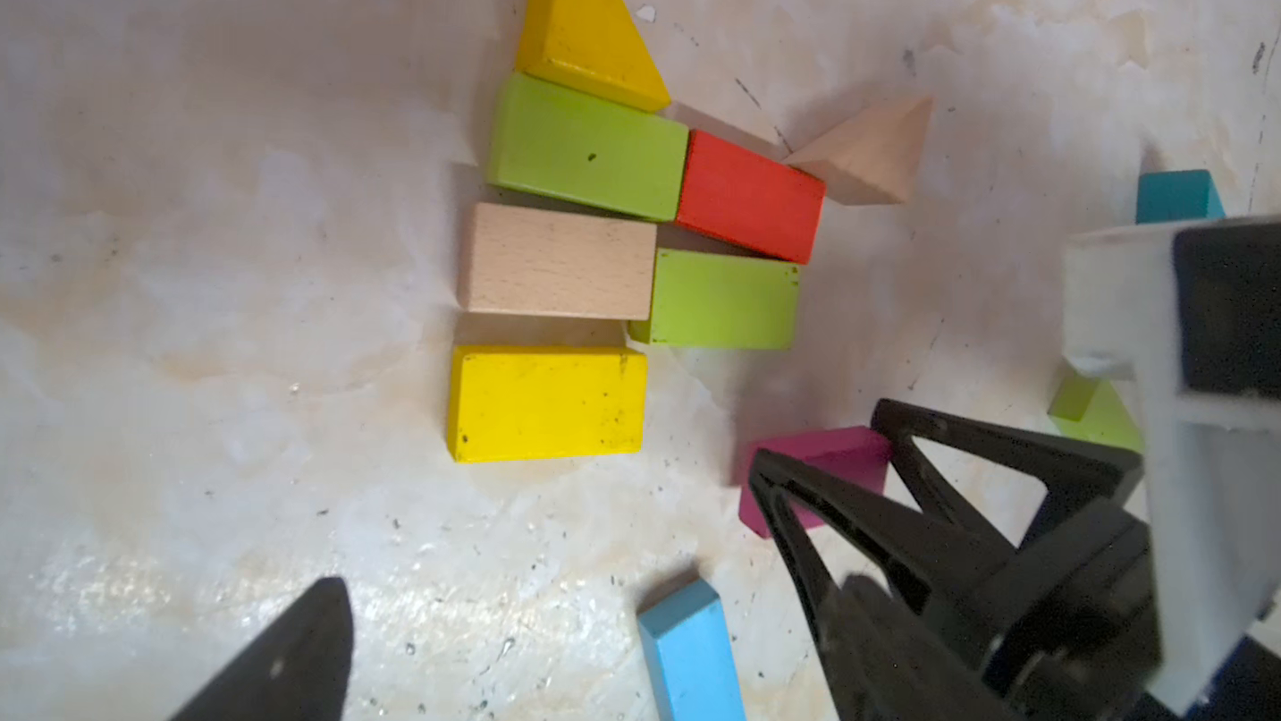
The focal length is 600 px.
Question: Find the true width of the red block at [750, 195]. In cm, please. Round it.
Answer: 3 centimetres

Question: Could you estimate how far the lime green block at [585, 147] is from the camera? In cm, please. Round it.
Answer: 18 centimetres

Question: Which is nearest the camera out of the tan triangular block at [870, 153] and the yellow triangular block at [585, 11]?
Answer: The yellow triangular block

